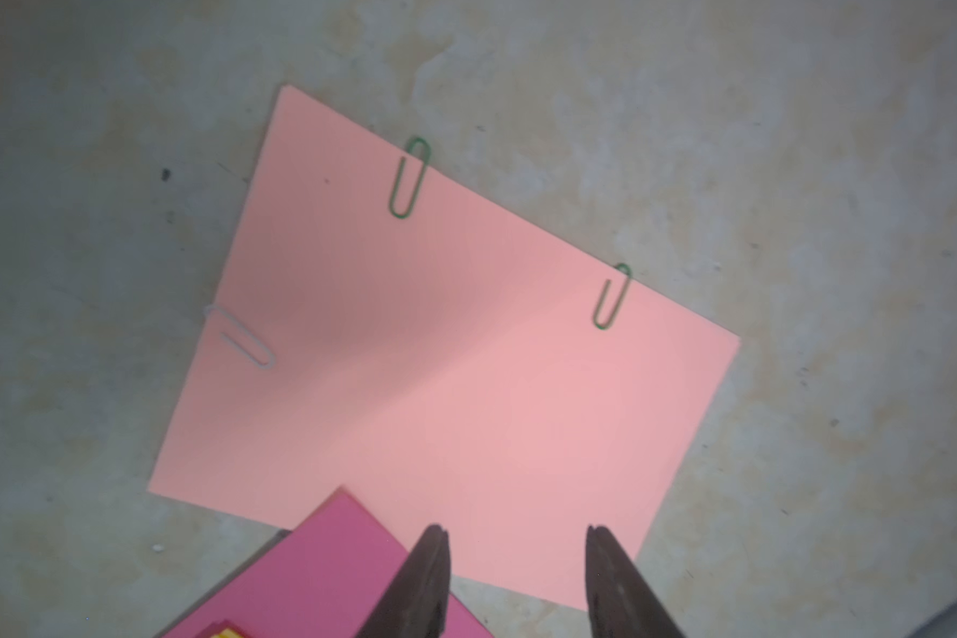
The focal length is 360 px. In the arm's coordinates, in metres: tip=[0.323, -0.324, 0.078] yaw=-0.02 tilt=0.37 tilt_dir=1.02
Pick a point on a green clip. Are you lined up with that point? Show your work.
Green clip: at (417, 138)
Where the gripper would land: (479, 437)
Error right in the image ≈ -0.021 m
Error up in the image ≈ 0.111 m
Image right, in the arm's axes = (cos(yaw), sin(yaw)) = (cos(-0.02), sin(-0.02)) = (1.000, -0.020)
Image up, in the arm's axes = (-sin(yaw), cos(yaw)) = (0.020, 1.000)
Move = error right · image right + error up · image up = -0.021 · (1.000, -0.020) + 0.111 · (0.020, 1.000) = (-0.019, 0.111) m
Target = tip + move = (0.323, -0.324) + (-0.019, 0.111) = (0.304, -0.213) m
Distance to move = √((-0.019)² + 0.111²) = 0.113 m
Lined up (within 0.02 m)? 0.113 ≥ 0.02, so no
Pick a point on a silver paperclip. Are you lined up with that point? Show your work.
Silver paperclip: at (212, 307)
Where the gripper would land: (479, 437)
Error right in the image ≈ -0.094 m
Error up in the image ≈ 0.055 m
Image right, in the arm's axes = (cos(yaw), sin(yaw)) = (cos(-0.02), sin(-0.02)) = (1.000, -0.020)
Image up, in the arm's axes = (-sin(yaw), cos(yaw)) = (0.020, 1.000)
Move = error right · image right + error up · image up = -0.094 · (1.000, -0.020) + 0.055 · (0.020, 1.000) = (-0.093, 0.057) m
Target = tip + move = (0.323, -0.324) + (-0.093, 0.057) = (0.230, -0.267) m
Distance to move = √((-0.093)² + 0.057²) = 0.109 m
Lined up (within 0.02 m)? 0.109 ≥ 0.02, so no
